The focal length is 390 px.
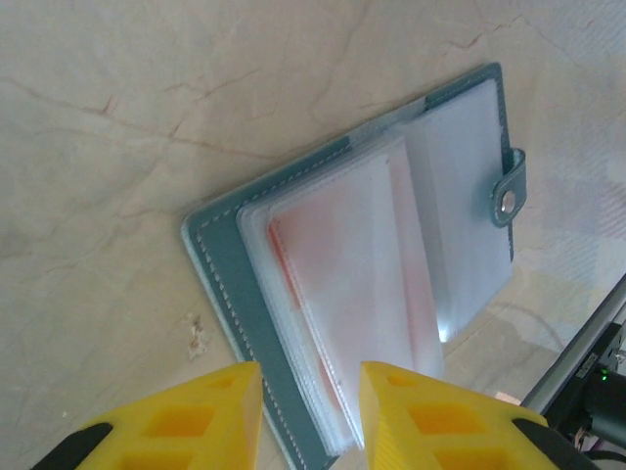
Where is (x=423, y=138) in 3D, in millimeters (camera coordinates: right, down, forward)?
(41, -35, 137)

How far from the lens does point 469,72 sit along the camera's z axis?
0.16m

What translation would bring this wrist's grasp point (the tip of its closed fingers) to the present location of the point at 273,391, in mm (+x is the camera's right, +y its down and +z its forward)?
(-11, 11, 22)

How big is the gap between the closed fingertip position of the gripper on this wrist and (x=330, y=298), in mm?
26

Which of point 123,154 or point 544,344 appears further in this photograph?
point 544,344

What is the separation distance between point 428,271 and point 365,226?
0.04 metres

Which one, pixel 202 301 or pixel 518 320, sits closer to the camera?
pixel 202 301

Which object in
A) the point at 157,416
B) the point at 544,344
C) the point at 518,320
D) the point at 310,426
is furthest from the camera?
the point at 544,344

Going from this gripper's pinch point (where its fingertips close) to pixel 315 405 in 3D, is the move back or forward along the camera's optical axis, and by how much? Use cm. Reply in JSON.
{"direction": "forward", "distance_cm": 2.9}

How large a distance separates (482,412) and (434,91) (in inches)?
4.73

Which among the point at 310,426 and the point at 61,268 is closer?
the point at 61,268

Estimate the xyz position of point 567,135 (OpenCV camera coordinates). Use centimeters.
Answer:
(16.9, -6.5, 24.6)

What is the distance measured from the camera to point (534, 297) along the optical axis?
25.7 centimetres

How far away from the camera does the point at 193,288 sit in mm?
99

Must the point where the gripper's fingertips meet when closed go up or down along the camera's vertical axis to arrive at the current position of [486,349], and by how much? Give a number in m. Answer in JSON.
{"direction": "down", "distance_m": 0.030}

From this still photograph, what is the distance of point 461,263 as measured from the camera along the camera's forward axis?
0.17 metres

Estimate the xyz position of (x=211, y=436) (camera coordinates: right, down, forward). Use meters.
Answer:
(-0.015, 0.031, 0.059)

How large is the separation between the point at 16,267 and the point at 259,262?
51mm

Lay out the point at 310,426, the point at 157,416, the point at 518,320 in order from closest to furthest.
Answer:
the point at 157,416 < the point at 310,426 < the point at 518,320

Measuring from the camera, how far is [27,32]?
0.228ft

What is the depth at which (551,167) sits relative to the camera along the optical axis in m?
0.24

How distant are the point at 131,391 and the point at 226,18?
93 mm

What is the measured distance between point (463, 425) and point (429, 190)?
0.300 feet

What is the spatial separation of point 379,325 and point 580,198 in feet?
0.81

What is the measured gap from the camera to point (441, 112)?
0.469 feet

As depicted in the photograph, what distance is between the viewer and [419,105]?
0.14 meters

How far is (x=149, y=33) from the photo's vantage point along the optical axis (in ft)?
0.27
